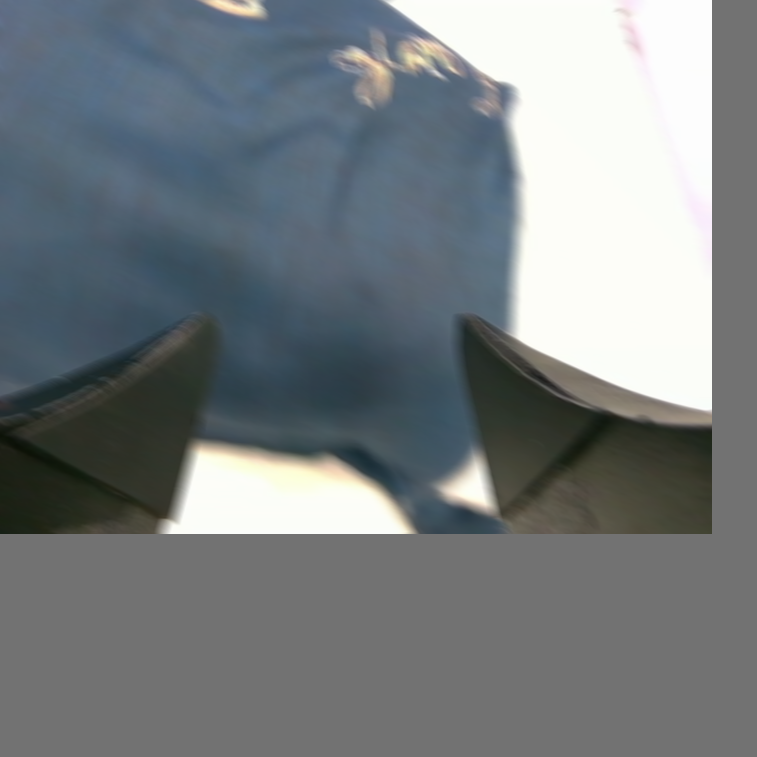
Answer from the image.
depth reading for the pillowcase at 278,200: 20.0cm
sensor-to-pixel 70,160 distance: 15.8cm
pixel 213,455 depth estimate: 31.9cm
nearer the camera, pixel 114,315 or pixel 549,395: pixel 549,395
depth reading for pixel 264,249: 19.3cm
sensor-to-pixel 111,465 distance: 8.5cm
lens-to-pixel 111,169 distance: 16.4cm
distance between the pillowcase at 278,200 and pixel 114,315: 8.3cm
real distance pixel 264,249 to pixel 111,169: 6.6cm
